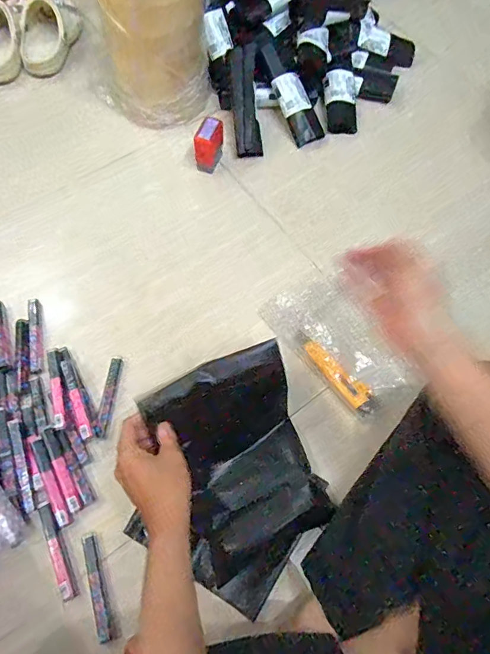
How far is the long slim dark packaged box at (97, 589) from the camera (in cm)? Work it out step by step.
Edges: (88, 534), (107, 643)
Physical span across the line of sight ~ 14.1 cm
Span in pixels = sqrt((107 - 88)**2 + (643 - 534)**2) = 111 px
Focal length ~ 440 px
Depth = focal length * physical span / span in pixels = 440 * 14.1 / 111 = 55.9 cm
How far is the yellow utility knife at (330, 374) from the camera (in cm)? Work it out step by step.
Edges: (297, 336), (371, 410)
Physical span across the line of sight ~ 16.5 cm
Span in pixels = sqrt((371 - 297)**2 + (410 - 336)**2) = 105 px
Depth = focal length * physical span / span in pixels = 440 * 16.5 / 105 = 69.1 cm
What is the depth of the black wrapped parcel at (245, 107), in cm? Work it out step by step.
Edges: (242, 45), (249, 157)
Physical span across the line of sight ~ 21.8 cm
Span in pixels = sqrt((249 - 242)**2 + (157 - 45)**2) = 112 px
Depth = focal length * physical span / span in pixels = 440 * 21.8 / 112 = 85.6 cm
